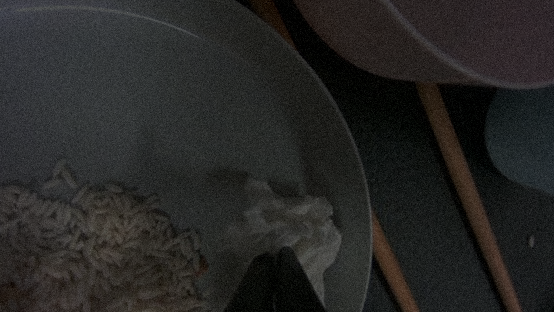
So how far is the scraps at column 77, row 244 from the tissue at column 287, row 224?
About 2.8 in.

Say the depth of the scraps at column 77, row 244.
Approximately 4.1 in.

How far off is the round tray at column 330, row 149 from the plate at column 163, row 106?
About 2.4 in apart.

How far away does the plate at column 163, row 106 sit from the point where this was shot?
Approximately 4.3 in.

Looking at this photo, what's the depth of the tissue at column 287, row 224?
That's 4.5 in.

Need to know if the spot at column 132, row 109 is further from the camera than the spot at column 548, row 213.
No

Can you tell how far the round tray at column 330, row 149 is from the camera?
4.5 in, roughly.

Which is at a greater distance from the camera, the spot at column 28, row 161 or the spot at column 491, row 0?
The spot at column 491, row 0 is deeper.

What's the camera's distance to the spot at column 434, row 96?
It's roughly 5.4 in from the lens.

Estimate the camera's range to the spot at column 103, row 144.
Looks like 4.2 in.

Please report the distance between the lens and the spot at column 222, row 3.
About 3.8 in from the camera.

